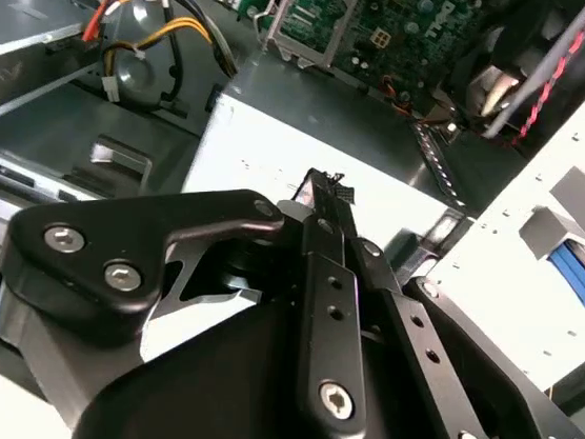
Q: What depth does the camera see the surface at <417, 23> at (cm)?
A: about 29.3 cm
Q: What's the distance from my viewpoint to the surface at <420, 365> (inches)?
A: about 3.1 in
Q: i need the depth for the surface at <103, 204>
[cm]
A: about 8.5 cm
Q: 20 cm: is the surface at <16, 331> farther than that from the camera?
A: no
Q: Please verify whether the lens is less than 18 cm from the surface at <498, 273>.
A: no
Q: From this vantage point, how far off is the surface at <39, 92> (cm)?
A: about 26.2 cm
